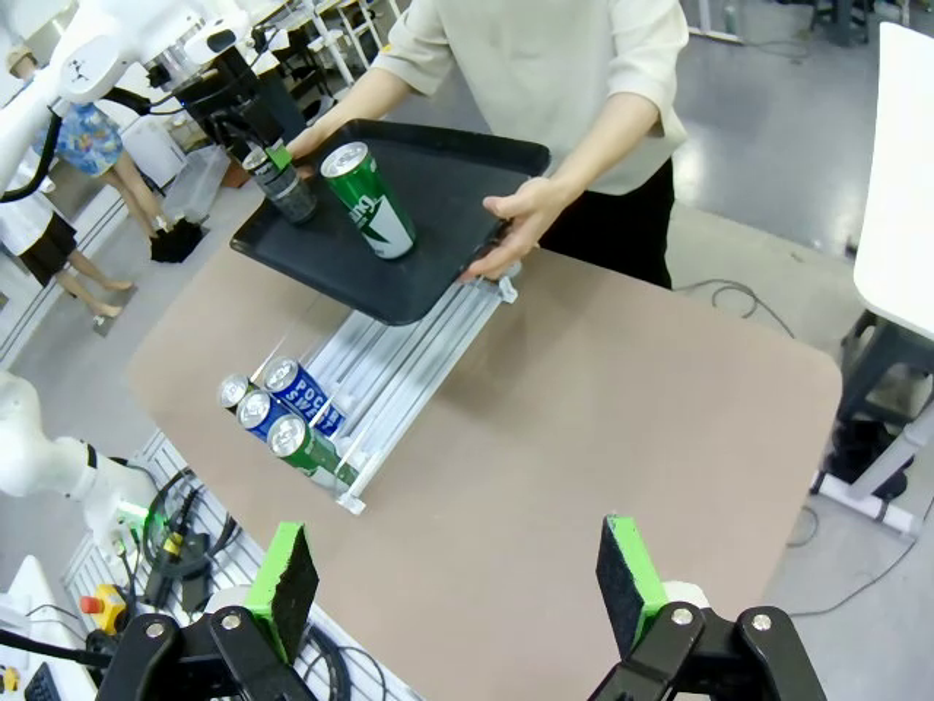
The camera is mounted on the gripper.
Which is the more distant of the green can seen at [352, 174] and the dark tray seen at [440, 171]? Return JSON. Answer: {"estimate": "dark tray"}
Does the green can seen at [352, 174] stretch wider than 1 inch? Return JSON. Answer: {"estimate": true}
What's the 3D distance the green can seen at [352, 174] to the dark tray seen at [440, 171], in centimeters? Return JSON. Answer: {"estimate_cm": 18.2}
